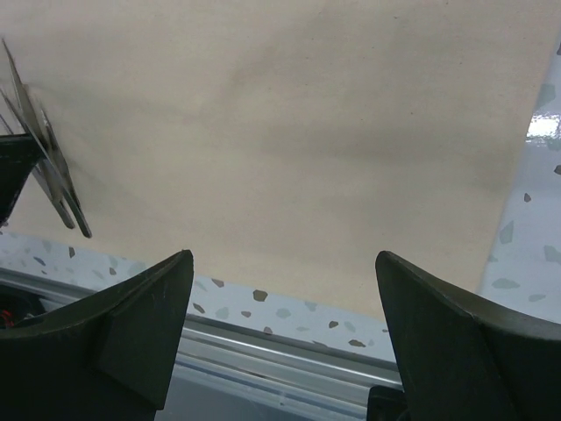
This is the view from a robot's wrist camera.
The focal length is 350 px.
The approach-axis offset between the TCP and the tweezers is thirteen centimetres.
To be in line with the tweezers, the fingertips should slide twenty centimetres to the left.
